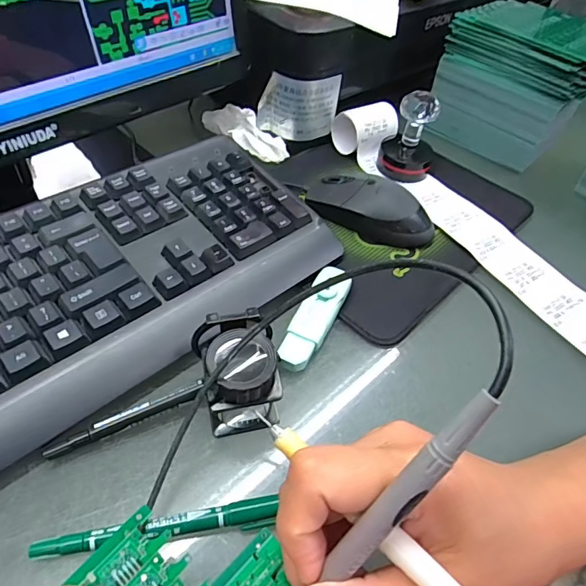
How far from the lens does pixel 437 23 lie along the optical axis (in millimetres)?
473

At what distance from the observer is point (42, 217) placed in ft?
1.037

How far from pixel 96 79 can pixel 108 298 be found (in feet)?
0.563

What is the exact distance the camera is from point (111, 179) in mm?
350

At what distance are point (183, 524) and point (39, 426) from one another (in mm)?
97

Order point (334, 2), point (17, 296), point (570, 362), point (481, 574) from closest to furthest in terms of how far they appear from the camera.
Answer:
1. point (481, 574)
2. point (17, 296)
3. point (570, 362)
4. point (334, 2)

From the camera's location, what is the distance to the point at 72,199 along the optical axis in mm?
332

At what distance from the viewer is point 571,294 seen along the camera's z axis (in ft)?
1.209

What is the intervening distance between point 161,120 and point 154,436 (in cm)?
40.0

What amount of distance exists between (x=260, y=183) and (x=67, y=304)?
183 mm

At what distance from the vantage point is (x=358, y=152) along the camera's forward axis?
0.463 m

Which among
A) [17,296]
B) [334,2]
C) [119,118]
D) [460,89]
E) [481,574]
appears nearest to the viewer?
[481,574]

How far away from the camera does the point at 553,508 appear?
0.182 meters

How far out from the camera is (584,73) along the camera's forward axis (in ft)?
1.304

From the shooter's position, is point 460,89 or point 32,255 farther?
point 460,89

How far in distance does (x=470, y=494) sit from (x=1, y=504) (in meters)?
0.228

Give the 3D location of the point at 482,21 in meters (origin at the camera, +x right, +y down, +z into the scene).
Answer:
(0.179, -0.256, 0.432)

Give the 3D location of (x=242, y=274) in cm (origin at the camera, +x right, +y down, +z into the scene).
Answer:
(-3.6, -1.3, 32.6)

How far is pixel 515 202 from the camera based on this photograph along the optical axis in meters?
0.438

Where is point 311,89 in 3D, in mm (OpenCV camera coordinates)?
(17, -190, 428)

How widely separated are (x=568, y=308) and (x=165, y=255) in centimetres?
31.1

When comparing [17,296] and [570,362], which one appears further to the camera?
[570,362]

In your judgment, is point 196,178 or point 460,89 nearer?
point 196,178
